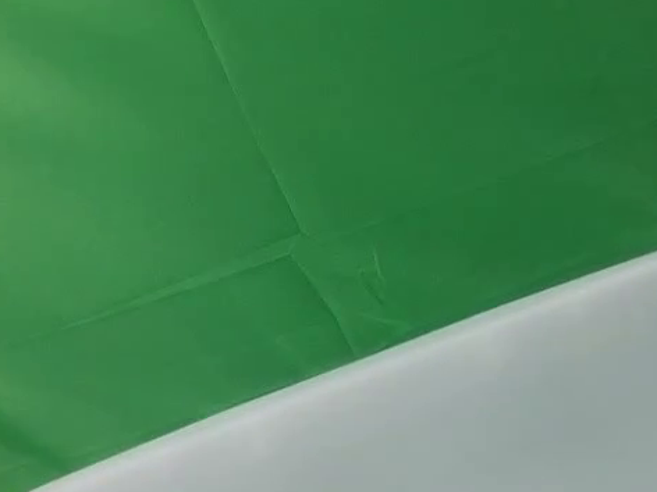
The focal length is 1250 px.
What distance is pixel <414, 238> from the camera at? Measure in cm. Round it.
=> 67 cm
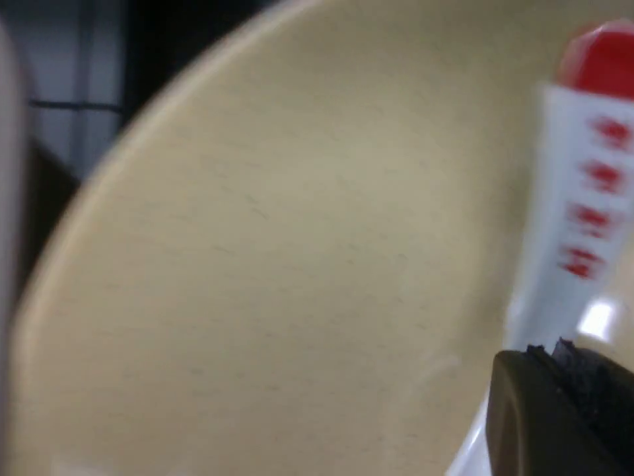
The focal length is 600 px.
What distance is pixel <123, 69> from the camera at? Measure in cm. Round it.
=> 20 cm
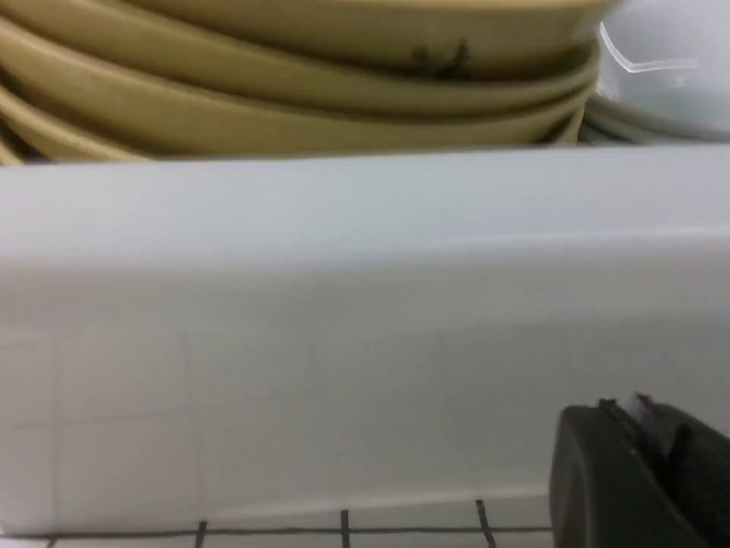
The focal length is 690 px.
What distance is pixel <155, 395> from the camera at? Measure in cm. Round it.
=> 16 cm
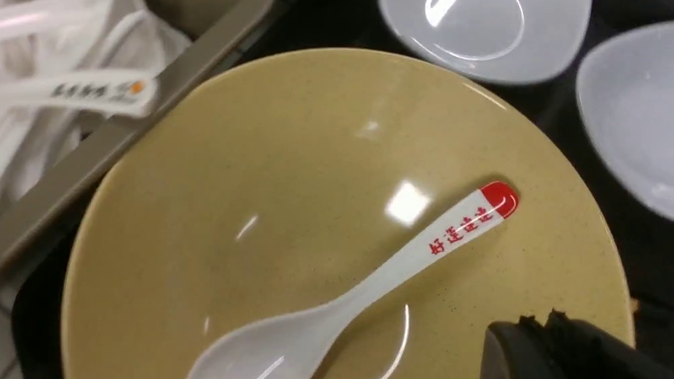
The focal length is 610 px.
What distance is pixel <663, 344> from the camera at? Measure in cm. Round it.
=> 33 cm
